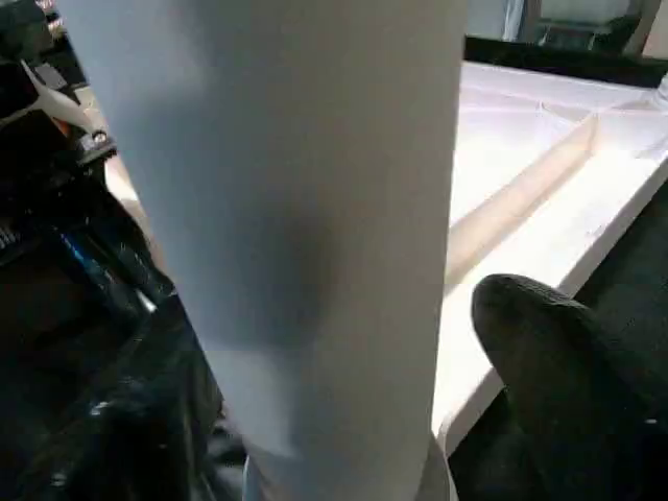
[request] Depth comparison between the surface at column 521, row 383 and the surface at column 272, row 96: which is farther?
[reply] It would be the surface at column 521, row 383.
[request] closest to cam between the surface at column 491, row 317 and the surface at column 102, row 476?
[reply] The surface at column 102, row 476, it seems.
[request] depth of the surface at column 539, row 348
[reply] 77 millimetres.
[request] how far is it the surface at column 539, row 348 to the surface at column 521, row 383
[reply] That's roughly 9 millimetres.
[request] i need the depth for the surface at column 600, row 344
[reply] 66 millimetres or so.
